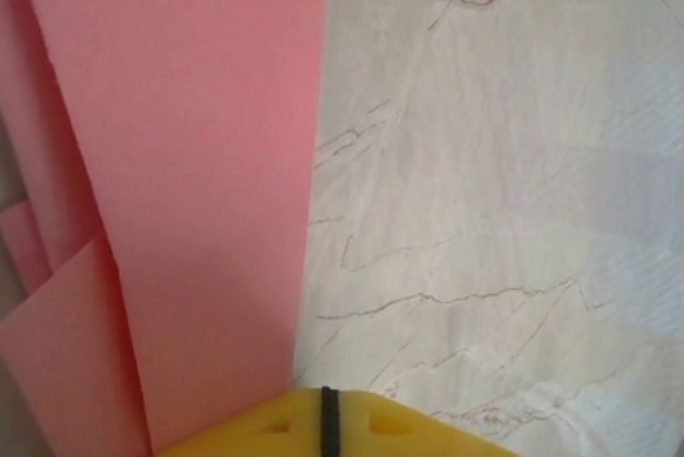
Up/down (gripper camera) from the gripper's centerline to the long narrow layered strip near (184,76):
up
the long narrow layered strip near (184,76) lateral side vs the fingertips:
left
